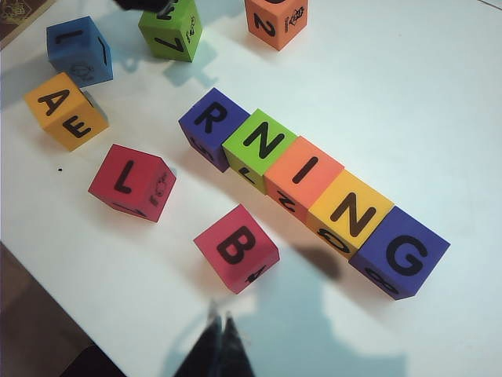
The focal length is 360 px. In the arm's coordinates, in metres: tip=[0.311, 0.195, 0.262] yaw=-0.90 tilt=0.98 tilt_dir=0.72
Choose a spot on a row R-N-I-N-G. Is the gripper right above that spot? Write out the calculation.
Row R-N-I-N-G: pixel (314, 192)
Spot straight below the gripper: (267, 342)
Offset right in the picture ≈ 0.041 m
Offset up in the picture ≈ 0.117 m
Picture right, in the arm's axes = (cos(yaw), sin(yaw)) = (cos(-0.90), sin(-0.90)) = (0.622, -0.783)
Picture up, in the arm's axes = (-sin(yaw), cos(yaw)) = (0.783, 0.622)
Move = offset right × picture right + offset up × picture up = 0.041 × (0.622, -0.783) + 0.117 × (0.783, 0.622) = (0.117, 0.041) m
New position = tip + move = (0.311, 0.195) + (0.117, 0.041) = (0.428, 0.236) m
Length of the move = √(0.117² + 0.041²) = 0.124 m
Lined up (within 0.02 m)? 0.124 ≥ 0.02, so no
